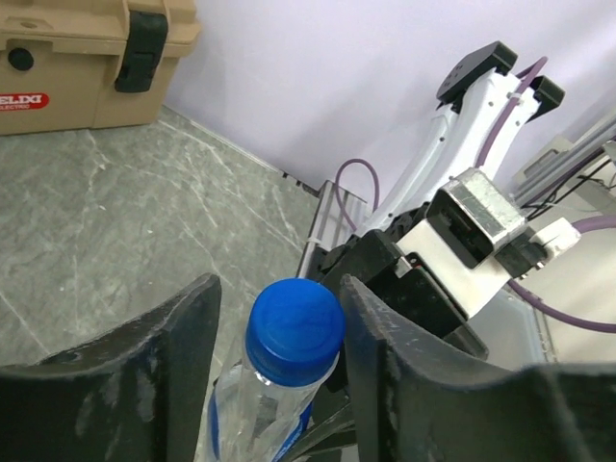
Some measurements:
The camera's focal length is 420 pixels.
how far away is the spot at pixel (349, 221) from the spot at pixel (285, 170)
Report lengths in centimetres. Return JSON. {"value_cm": 17}
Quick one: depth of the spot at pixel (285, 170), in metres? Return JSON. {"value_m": 0.82}
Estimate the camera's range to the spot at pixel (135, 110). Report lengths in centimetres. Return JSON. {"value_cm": 61}
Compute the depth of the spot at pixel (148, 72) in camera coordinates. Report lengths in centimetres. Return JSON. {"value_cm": 54}
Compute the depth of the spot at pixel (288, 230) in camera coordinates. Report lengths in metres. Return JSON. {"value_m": 0.68}
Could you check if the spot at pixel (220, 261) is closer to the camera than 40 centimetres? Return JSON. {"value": false}
